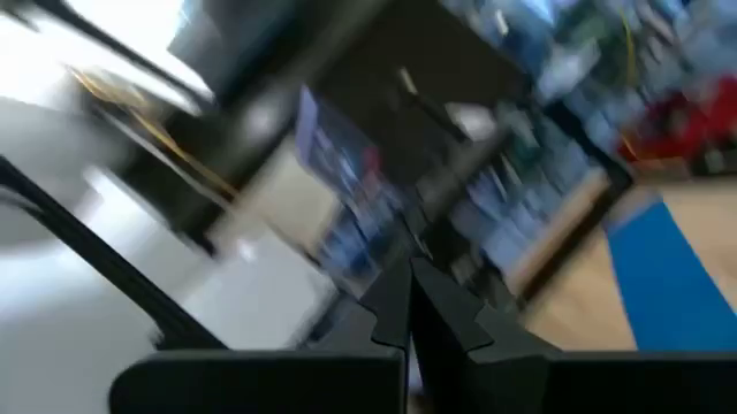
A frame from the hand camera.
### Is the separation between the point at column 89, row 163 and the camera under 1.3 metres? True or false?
False.

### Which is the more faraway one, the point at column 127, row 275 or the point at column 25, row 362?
The point at column 25, row 362.

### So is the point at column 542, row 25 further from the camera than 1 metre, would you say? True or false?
True.

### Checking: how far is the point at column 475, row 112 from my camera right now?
2.33 metres.

